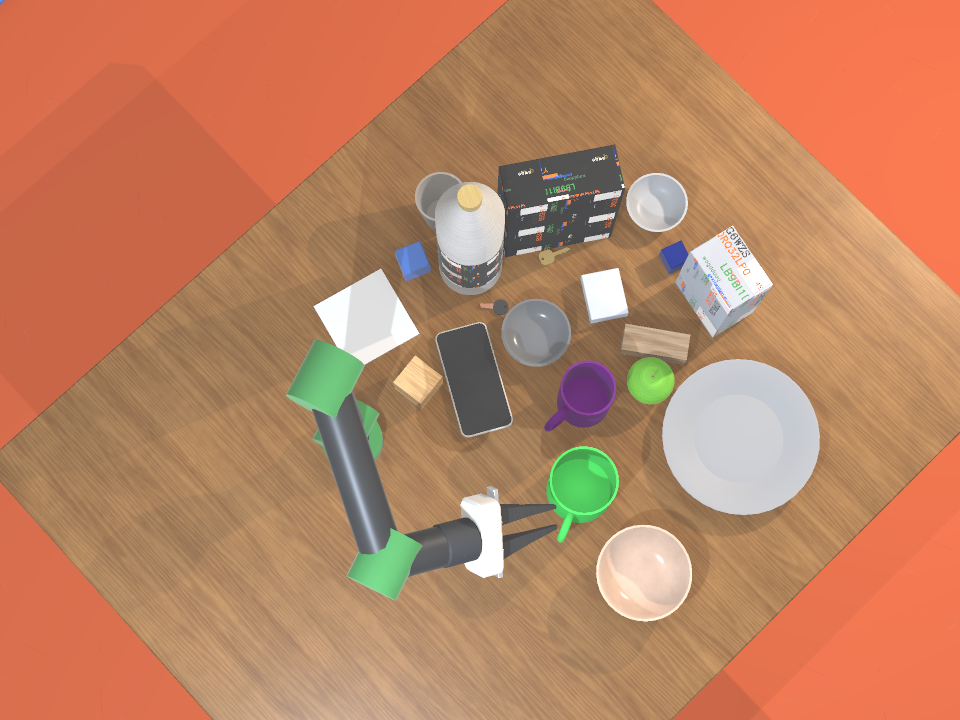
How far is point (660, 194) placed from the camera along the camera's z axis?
2.224 meters

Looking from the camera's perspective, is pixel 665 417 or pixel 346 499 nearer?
pixel 346 499

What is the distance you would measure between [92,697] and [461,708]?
942 millimetres

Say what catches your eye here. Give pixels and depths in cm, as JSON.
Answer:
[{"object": "box", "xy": [560, 199], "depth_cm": 199.6}, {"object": "key", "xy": [550, 256], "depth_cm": 220.5}]

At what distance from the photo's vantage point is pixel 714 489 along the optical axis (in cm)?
213.1

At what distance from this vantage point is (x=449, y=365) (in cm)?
216.8

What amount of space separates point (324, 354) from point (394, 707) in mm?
604

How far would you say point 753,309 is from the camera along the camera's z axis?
7.089 ft

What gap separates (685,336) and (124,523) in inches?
31.44

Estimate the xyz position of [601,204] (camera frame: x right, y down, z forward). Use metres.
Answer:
(0.157, -0.201, 2.049)

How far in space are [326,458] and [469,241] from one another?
39.1 cm

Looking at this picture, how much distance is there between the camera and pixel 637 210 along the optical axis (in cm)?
221.7

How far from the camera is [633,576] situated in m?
2.114

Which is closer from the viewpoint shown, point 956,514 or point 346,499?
point 346,499

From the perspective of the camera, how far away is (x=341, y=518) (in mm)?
2133

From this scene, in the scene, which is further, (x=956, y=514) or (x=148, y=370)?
(x=956, y=514)

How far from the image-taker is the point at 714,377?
2.158 meters

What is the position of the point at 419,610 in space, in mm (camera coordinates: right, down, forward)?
(-80, 333, 2108)
